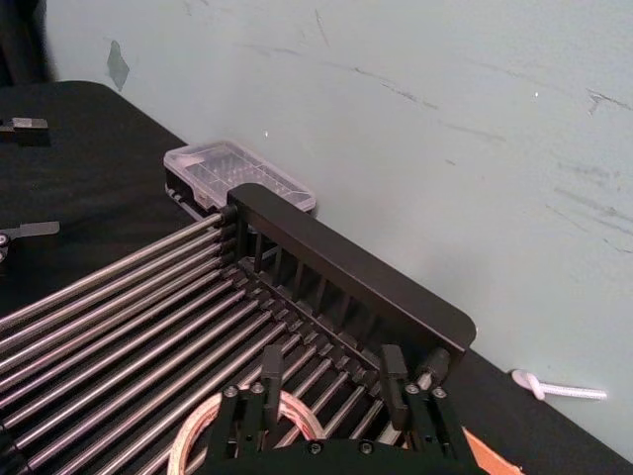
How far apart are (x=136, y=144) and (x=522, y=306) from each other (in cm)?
50.1

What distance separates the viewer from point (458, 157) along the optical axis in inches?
11.77

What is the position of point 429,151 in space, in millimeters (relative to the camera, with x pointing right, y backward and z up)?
(89, -313, 74)

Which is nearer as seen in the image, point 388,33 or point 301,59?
point 388,33

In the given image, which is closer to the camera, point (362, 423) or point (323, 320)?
point (362, 423)

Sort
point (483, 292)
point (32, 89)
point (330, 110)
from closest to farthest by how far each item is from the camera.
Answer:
point (483, 292) → point (330, 110) → point (32, 89)

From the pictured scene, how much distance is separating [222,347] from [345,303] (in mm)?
99

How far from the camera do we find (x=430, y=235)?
0.344 m

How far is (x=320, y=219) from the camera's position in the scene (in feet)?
1.425

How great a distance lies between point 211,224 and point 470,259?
21.5 cm

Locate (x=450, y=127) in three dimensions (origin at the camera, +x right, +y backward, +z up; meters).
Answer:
(0.100, -0.294, 0.088)

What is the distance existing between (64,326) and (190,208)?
7.69 inches

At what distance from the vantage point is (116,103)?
62.0cm

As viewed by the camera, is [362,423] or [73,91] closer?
[362,423]

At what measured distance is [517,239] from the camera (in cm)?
29.2

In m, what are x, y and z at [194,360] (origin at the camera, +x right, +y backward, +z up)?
(-0.094, -0.293, -0.088)

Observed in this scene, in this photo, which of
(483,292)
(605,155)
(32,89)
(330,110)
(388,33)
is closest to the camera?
(605,155)

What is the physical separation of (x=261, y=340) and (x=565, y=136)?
0.254 metres

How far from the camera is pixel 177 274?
1.027ft

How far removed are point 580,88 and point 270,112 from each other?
11.36 inches

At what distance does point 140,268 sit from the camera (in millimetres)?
275

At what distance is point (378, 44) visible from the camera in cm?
30.7

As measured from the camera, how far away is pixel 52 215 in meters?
0.392
